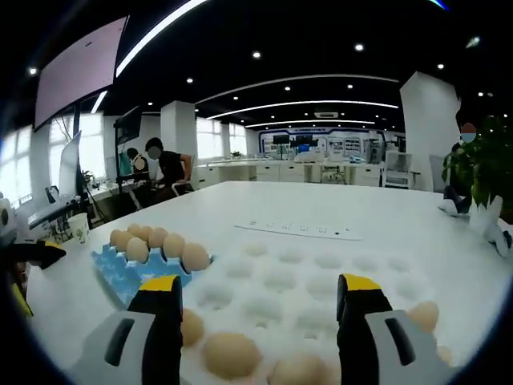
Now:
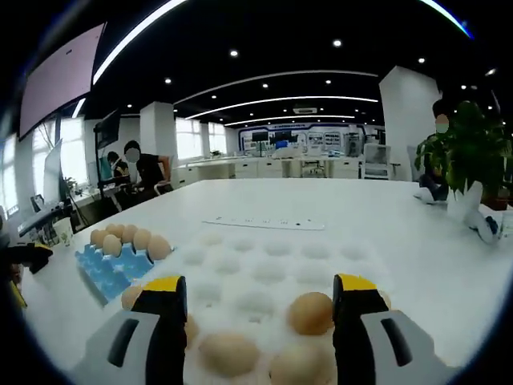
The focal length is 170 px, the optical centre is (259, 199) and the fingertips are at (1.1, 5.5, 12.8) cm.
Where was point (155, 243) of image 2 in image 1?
[191, 251]
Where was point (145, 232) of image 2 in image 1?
[177, 237]
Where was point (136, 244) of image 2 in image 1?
[167, 250]
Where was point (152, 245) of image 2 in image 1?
[187, 252]
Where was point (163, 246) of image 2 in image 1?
[200, 254]
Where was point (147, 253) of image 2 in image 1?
[181, 262]
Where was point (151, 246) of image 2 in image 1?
[186, 254]
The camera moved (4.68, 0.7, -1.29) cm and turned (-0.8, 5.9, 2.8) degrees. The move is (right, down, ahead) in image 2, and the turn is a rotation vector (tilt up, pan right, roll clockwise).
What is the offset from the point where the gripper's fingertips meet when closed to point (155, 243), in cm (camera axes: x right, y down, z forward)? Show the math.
Match in image 1: (191, 251)
Lens distortion: too large to triangulate
Depth by eye ≈ 21.7 cm
Right of the camera ≈ -15.7 cm
Down from the camera ≈ 6.7 cm
Offset = (right, down, depth) - fingertips = (-15.7, 6.7, 21.7) - (1.1, 5.5, 12.8) = (-16.8, 1.2, 8.9) cm
Between the fingers? no
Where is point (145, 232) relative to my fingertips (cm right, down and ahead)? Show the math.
Match in image 1: (177, 237)
Lens distortion: too large to triangulate
Depth by eye ≈ 23.9 cm
Right of the camera ≈ -19.5 cm
Down from the camera ≈ 5.6 cm
Offset = (right, down, depth) - fingertips = (-19.5, 5.6, 23.9) - (1.1, 5.5, 12.8) = (-20.6, 0.1, 11.1) cm
Between the fingers? no
